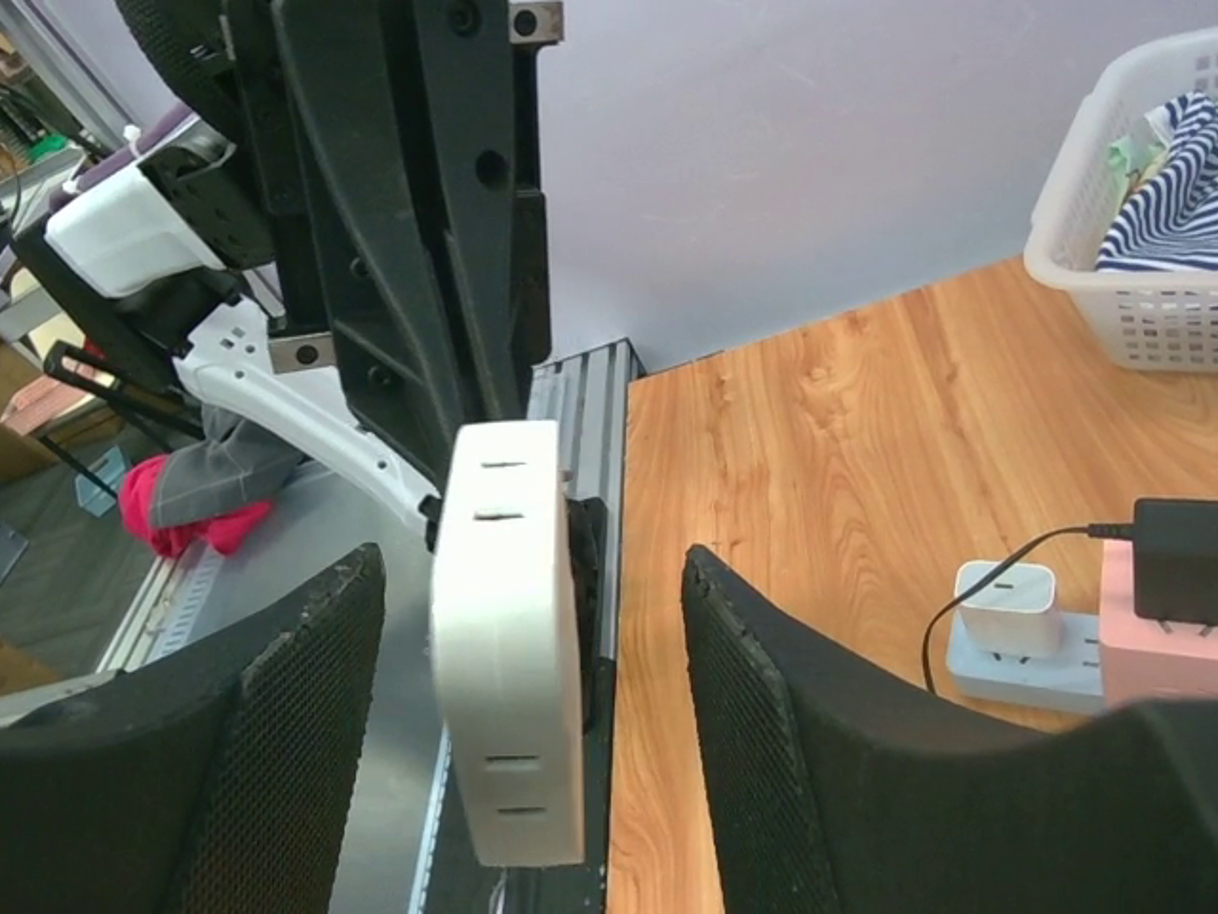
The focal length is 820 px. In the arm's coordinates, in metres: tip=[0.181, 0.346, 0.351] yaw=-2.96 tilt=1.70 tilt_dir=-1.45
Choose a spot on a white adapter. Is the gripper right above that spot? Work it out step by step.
White adapter: pixel (503, 562)
Spot straight below the gripper: (532, 559)
Offset right in the image: about 0.010 m (measured parallel to the ground, though from here the point appears left of the landing spot)
Offset up in the image: about -0.027 m
Image right, in the arm's axes = (cos(yaw), sin(yaw)) = (cos(-2.96), sin(-2.96)) = (-0.984, -0.181)
Image up, in the arm's axes = (-sin(yaw), cos(yaw)) = (0.181, -0.984)
Move = offset right * image right + offset up * image up = 0.010 * (-0.984, -0.181) + (-0.027) * (0.181, -0.984) = (-0.015, 0.025) m
Target = tip + move = (0.181, 0.346) + (-0.015, 0.025) = (0.166, 0.371) m
Length of the move = sqrt((-0.015)^2 + 0.025^2) = 0.029 m
Lined up (within 0.02 m)? 0.029 >= 0.02, so no
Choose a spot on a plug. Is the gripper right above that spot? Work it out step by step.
Plug: pixel (1192, 534)
Spot straight below the gripper: (532, 559)
Offset right in the image: about 0.173 m
Offset up in the image: about 0.106 m
Image right, in the arm's axes = (cos(yaw), sin(yaw)) = (cos(-2.96), sin(-2.96)) = (-0.984, -0.181)
Image up, in the arm's axes = (-sin(yaw), cos(yaw)) = (0.181, -0.984)
Move = offset right * image right + offset up * image up = 0.173 * (-0.984, -0.181) + 0.106 * (0.181, -0.984) = (-0.151, -0.136) m
Target = tip + move = (0.181, 0.346) + (-0.151, -0.136) = (0.030, 0.210) m
Length of the move = sqrt((-0.151)^2 + (-0.136)^2) = 0.203 m
Lined up (within 0.02 m)? 0.203 >= 0.02, so no
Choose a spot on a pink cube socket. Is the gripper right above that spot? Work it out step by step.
Pink cube socket: pixel (1163, 661)
Spot straight below the gripper: (532, 559)
Offset right in the image: about 0.158 m
Offset up in the image: about 0.091 m (measured parallel to the ground, though from here the point appears below the landing spot)
Image right, in the arm's axes = (cos(yaw), sin(yaw)) = (cos(-2.96), sin(-2.96)) = (-0.984, -0.181)
Image up, in the arm's axes = (-sin(yaw), cos(yaw)) = (0.181, -0.984)
Move = offset right * image right + offset up * image up = 0.158 * (-0.984, -0.181) + 0.091 * (0.181, -0.984) = (-0.139, -0.118) m
Target = tip + move = (0.181, 0.346) + (-0.139, -0.118) = (0.042, 0.228) m
Length of the move = sqrt((-0.139)^2 + (-0.118)^2) = 0.182 m
Lined up (within 0.02 m)? 0.182 >= 0.02, so no
